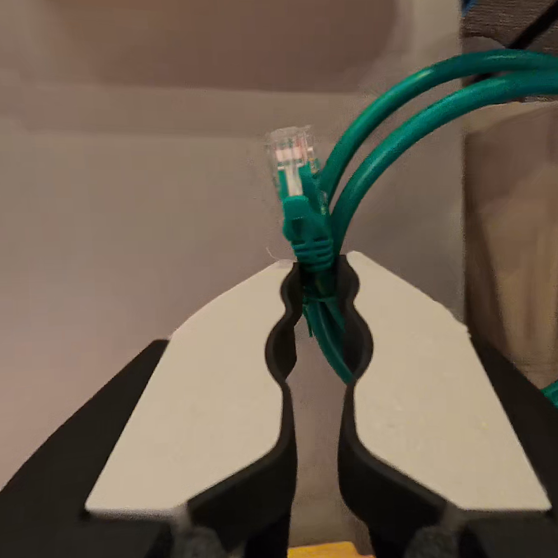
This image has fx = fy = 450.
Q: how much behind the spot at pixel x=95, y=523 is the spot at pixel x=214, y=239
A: 0.26 metres
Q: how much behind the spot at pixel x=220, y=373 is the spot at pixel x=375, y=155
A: 0.04 metres
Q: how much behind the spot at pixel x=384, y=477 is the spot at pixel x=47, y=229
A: 0.26 metres
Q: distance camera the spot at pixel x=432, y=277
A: 0.33 metres
